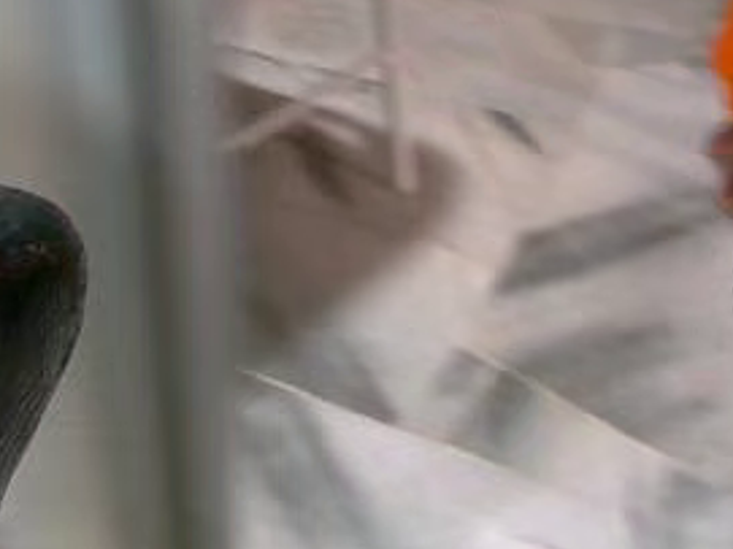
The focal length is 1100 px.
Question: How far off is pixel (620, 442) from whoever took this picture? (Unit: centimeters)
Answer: 113.1 cm

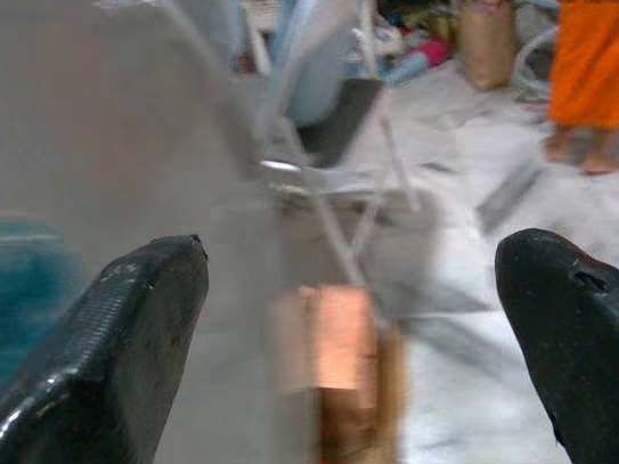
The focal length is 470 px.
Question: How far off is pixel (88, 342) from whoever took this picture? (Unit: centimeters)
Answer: 6.1 cm

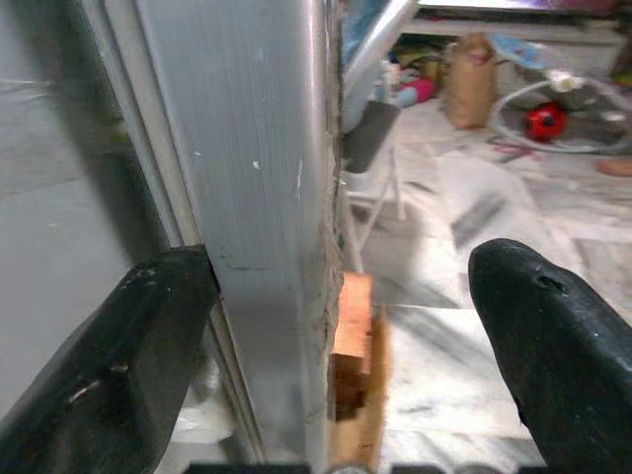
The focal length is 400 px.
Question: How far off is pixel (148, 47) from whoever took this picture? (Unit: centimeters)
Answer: 6.9 cm

